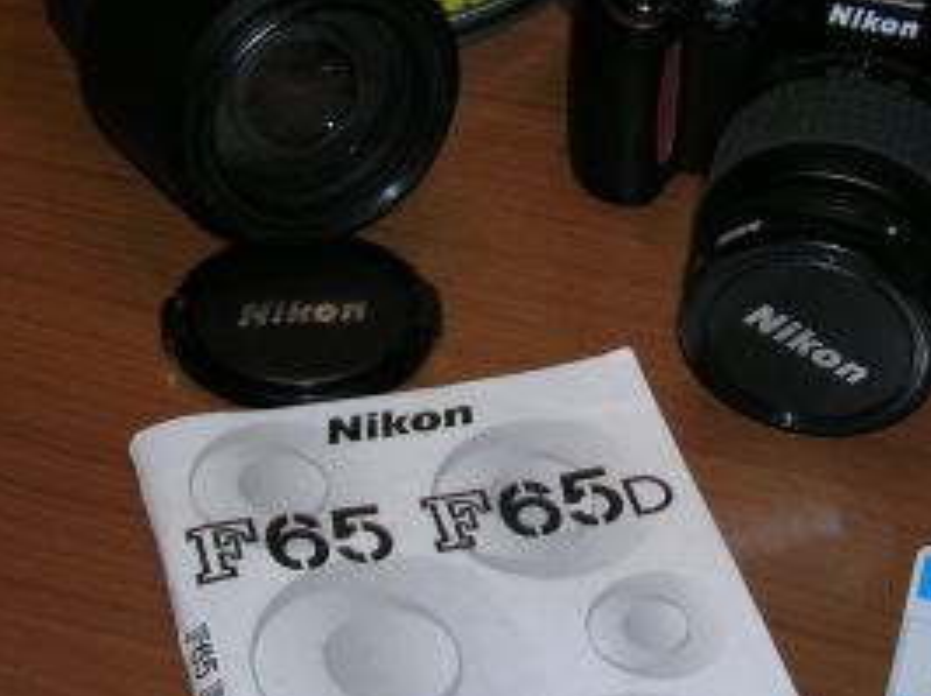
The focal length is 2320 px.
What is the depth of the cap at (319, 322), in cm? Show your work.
Edge pixels: (160, 331), (442, 311)
True size ≈ 6.9 cm
Size in pixels = √((442 - 160)² + (331 - 311)²) = 283 px
Distance from the camera = focal length × true size / size in pixels = 2320 × 6.9 / 283 = 56.6 cm
